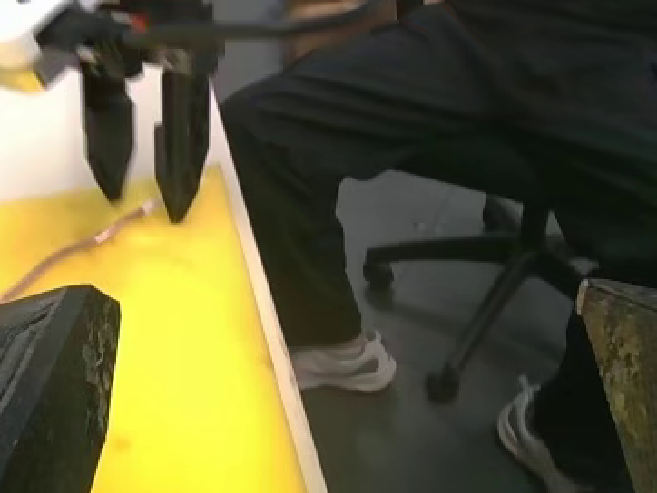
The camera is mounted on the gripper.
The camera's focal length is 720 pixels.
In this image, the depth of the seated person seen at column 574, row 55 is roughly 0.97 m.
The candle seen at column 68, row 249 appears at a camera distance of 0.31 m.
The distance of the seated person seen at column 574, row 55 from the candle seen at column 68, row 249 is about 0.83 m.
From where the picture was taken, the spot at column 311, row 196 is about 1.00 m away.
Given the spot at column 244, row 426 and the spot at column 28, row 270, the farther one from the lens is the spot at column 28, row 270.
